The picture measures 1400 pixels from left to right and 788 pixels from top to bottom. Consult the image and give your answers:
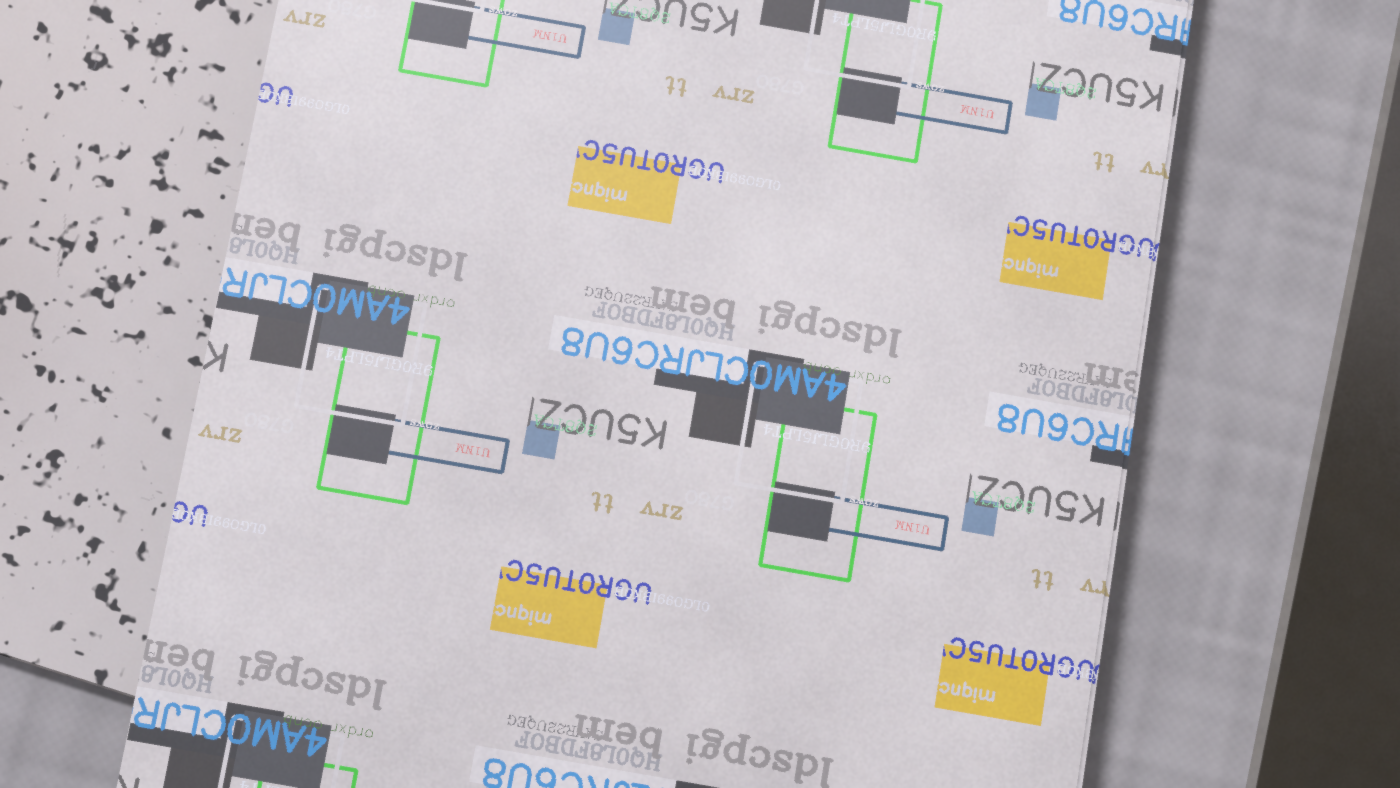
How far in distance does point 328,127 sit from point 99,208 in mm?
44

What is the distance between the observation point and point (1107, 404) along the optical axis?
683 millimetres

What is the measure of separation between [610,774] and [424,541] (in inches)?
1.91

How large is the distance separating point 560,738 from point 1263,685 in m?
0.121

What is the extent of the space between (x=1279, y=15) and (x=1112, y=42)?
41mm

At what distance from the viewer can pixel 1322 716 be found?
1.509m

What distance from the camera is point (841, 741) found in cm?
66.6

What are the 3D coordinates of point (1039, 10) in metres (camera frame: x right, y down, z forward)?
(0.058, -0.065, 0.701)

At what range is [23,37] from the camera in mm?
707

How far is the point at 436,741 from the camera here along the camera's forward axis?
66.2cm

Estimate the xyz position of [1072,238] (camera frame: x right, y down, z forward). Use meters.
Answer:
(0.062, -0.026, 0.690)

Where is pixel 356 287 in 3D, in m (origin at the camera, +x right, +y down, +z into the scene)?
(-0.057, -0.018, 0.681)

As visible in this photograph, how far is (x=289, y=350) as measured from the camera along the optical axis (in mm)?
677

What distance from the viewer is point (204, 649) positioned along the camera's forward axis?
26.12 inches

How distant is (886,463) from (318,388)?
9.4 centimetres

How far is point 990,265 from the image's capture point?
2.258ft

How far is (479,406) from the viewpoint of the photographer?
2.220ft
